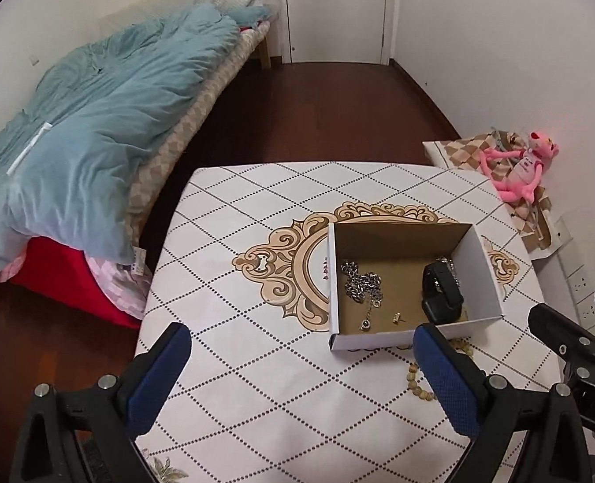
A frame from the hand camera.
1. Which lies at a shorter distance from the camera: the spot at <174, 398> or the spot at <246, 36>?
spot at <174, 398>
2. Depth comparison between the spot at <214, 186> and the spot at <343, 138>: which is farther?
spot at <343, 138>
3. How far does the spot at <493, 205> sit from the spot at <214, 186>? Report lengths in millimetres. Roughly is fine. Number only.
487
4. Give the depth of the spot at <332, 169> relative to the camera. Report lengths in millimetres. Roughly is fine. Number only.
440
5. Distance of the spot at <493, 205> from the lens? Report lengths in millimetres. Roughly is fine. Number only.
383
